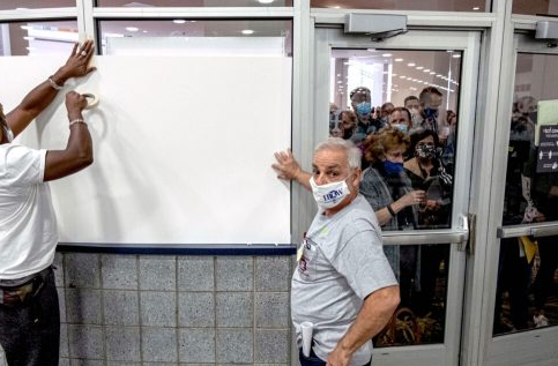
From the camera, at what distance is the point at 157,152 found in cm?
210

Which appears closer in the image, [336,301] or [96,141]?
[336,301]

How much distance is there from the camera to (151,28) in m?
2.13

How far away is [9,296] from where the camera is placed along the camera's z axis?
185 centimetres

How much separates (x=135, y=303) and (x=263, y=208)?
2.55 ft

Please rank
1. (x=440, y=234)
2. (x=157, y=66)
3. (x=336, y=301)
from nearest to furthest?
(x=336, y=301) < (x=157, y=66) < (x=440, y=234)

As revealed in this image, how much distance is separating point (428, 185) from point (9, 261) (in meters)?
2.01

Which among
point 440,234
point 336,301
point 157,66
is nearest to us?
point 336,301

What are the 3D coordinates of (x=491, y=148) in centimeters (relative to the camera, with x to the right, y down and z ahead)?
(107, -18, 237)

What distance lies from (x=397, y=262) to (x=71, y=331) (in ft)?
5.64

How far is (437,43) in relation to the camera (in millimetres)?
2298

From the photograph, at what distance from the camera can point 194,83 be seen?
206cm

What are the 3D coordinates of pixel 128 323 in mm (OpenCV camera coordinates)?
(-736, 691, 2214)

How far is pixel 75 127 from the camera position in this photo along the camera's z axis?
6.11 ft

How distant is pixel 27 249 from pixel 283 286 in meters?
1.14

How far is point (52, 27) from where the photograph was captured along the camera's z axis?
2.15 metres

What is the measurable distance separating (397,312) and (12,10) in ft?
8.17

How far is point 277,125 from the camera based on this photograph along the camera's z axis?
2.10 meters

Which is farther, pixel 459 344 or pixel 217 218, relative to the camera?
pixel 459 344

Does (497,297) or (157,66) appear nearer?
(157,66)

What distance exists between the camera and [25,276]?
1859mm

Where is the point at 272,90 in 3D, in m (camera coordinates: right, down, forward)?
(-0.03, -0.42, 2.08)

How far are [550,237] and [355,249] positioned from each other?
1800mm
